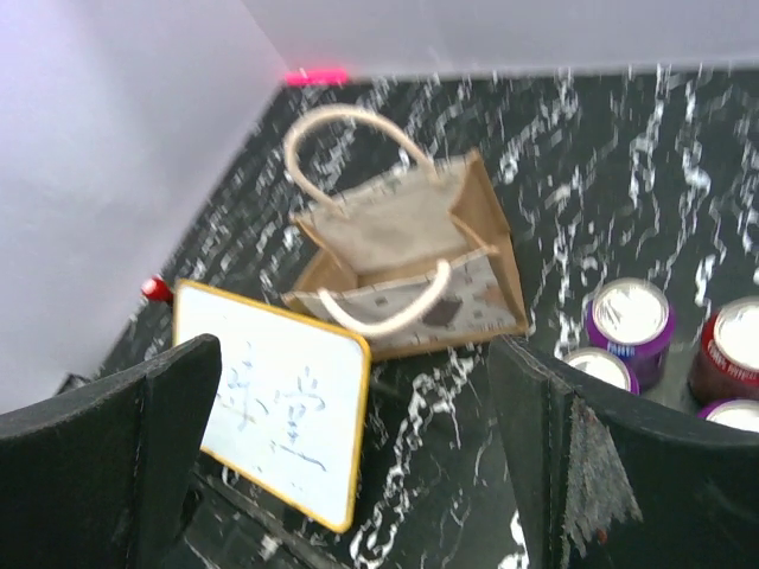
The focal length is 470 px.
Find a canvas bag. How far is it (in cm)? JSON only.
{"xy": [446, 267], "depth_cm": 36.1}
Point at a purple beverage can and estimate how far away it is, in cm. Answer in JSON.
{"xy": [739, 414], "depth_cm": 30.6}
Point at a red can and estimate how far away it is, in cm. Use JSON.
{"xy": [726, 364], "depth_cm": 32.7}
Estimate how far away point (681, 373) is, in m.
0.43
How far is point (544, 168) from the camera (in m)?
0.61
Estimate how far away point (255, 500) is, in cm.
55.4
